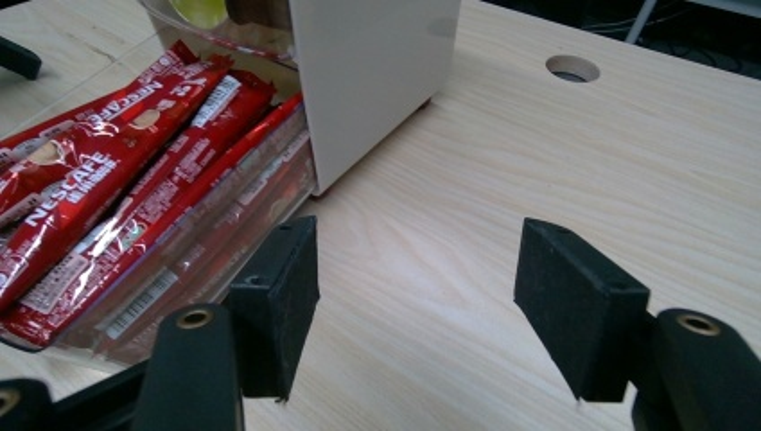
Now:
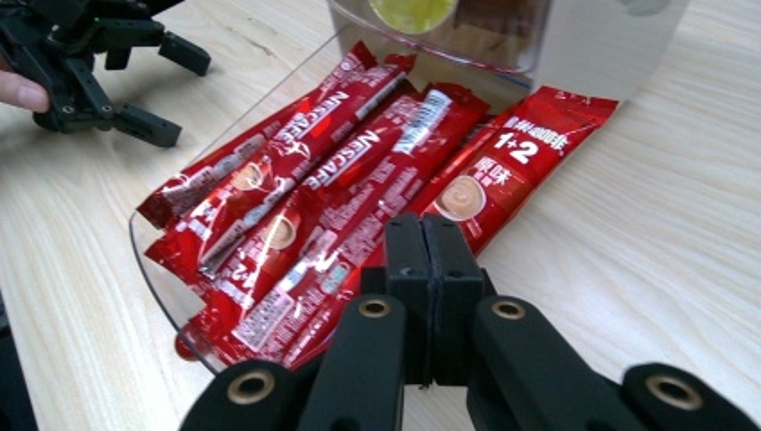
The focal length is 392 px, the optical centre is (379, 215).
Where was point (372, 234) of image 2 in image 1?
[168, 196]
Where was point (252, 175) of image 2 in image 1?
[53, 151]
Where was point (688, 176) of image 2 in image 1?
[472, 159]
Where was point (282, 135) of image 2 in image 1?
[91, 117]
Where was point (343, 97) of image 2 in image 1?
[158, 87]
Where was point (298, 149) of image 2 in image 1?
[106, 129]
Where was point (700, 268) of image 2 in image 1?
[474, 226]
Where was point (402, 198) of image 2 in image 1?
[197, 165]
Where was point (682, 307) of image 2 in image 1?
[458, 256]
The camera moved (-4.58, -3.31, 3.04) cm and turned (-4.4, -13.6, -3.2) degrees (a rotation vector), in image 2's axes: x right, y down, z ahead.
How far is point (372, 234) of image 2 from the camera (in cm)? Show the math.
Match in image 1: (168, 196)
Lens distortion: small
Corrected for the turn = (168, 196) rotated by (4.4, 13.6, 3.2) degrees = (277, 160)
Parallax in x = 277 - 372 = -95 px
Pixels from centre = 277 - 379 = -102 px
Depth = (focal length · move right - pixels from centre · move ahead) / parallax = (392 · (-4.58) - (-102) · 3.04) / (-95) = (-1795.36 - (-310.08)) / (-95) = -1485.28 / (-95) = 15.6 cm
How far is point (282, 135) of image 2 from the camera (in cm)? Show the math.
Match in image 1: (91, 117)
Lens distortion: small
Corrected for the turn = (91, 117) rotated by (4.4, 13.6, 3.2) degrees = (216, 87)
Parallax in x = 216 - 282 = -66 px
Pixels from centre = 216 - 379 = -163 px
Depth = (focal length · move right - pixels from centre · move ahead) / parallax = (392 · (-4.58) - (-163) · 3.04) / (-66) = (-1795.36 - (-495.52)) / (-66) = -1299.84 / (-66) = 19.7 cm
